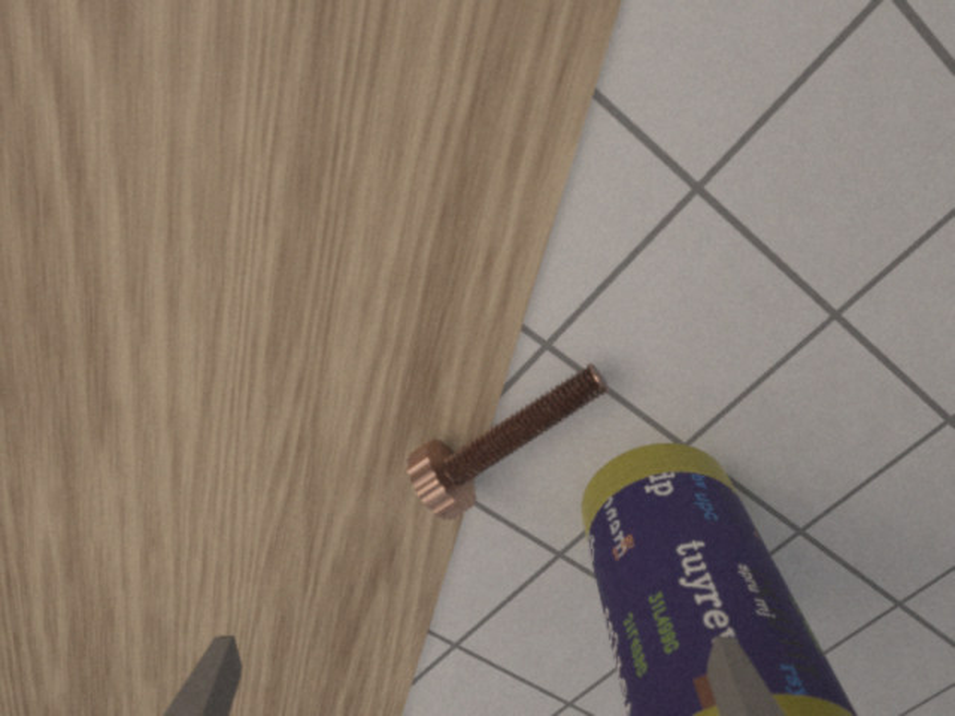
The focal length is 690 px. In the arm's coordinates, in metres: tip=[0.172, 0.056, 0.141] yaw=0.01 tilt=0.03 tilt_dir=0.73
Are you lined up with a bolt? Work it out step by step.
Bolt: pixel (454, 472)
Where the gripper would land: (467, 397)
Error right in the image: about -0.005 m
Error up in the image: about -0.016 m
Image right, in the arm's axes = (cos(yaw), sin(yaw)) = (cos(0.01), sin(0.01)) = (1.000, 0.010)
Image up, in the arm's axes = (-sin(yaw), cos(yaw)) = (-0.010, 1.000)
Move = error right * image right + error up * image up = -0.005 * (1.000, 0.010) + (-0.016) * (-0.010, 1.000) = (-0.005, -0.016) m
Goal = tip + move = (0.172, 0.056) + (-0.005, -0.016) = (0.167, 0.040) m
Length of the move = sqrt((-0.005)^2 + (-0.016)^2) = 0.017 m
Lined up (within 0.02 m)? 0.017 < 0.02, so yes
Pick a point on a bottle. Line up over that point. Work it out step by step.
Bottle: pixel (694, 588)
Where the gripper would land: (467, 397)
Error right in the image: about 0.055 m
Error up in the image: about -0.021 m
Image right, in the arm's axes = (cos(yaw), sin(yaw)) = (cos(0.01), sin(0.01)) = (1.000, 0.010)
Image up, in the arm's axes = (-sin(yaw), cos(yaw)) = (-0.010, 1.000)
Move = error right * image right + error up * image up = 0.055 * (1.000, 0.010) + (-0.021) * (-0.010, 1.000) = (0.055, -0.020) m
Goal = tip + move = (0.172, 0.056) + (0.055, -0.020) = (0.227, 0.036) m
Length of the move = sqrt(0.055^2 + (-0.020)^2) = 0.059 m
Lined up before moving (within 0.02 m)? 0.059 >= 0.02, so no
